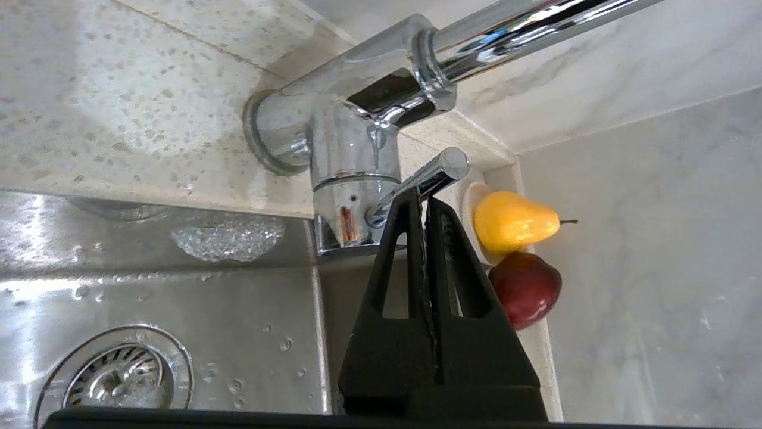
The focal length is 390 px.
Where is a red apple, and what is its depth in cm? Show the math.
Position in the image: (525, 277)
Endpoints: (510, 253), (545, 315)
Size in the image = √((545 - 510)² + (315 - 253)²) = 71 px
Physical size ≈ 8.0 cm
Depth = focal length · physical size / size in the image = 390 · 8.0 / 71 = 43.9 cm
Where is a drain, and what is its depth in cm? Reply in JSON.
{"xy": [125, 370], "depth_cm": 35.5}
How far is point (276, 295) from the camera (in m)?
0.512
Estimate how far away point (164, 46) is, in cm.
20.7
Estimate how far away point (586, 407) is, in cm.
47.3
